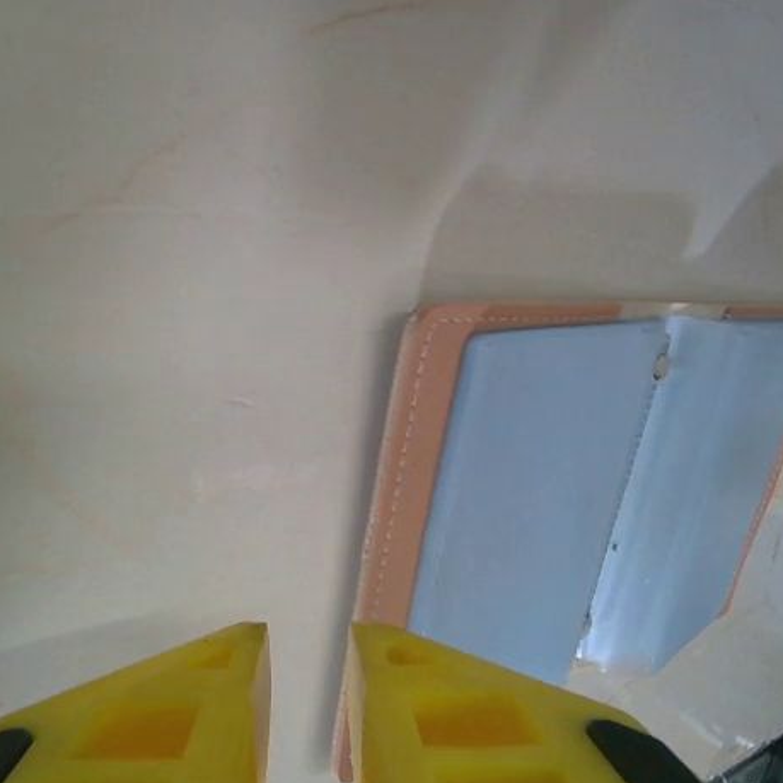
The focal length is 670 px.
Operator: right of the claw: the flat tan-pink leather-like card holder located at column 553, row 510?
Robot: Yes
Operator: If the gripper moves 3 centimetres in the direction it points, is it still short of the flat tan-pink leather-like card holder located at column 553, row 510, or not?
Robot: Yes
